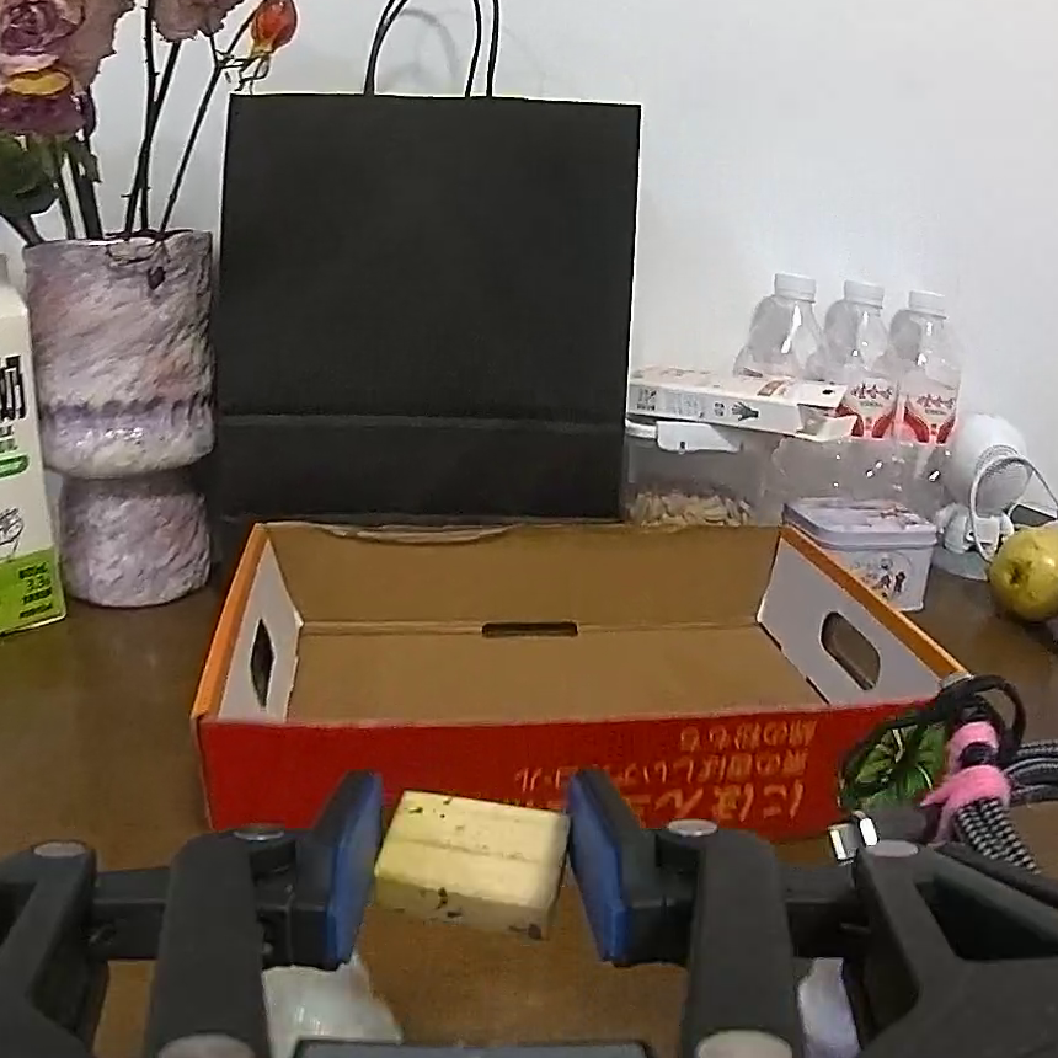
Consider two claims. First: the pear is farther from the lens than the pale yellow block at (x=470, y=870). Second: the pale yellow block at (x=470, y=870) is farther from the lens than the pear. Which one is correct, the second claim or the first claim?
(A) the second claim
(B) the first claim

(B) the first claim

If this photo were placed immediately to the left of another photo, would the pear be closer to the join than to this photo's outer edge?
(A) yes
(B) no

(A) yes

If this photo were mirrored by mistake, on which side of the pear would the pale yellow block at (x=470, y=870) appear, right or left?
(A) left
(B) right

(B) right

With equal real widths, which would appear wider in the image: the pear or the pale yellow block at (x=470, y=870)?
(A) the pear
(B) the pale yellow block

(B) the pale yellow block

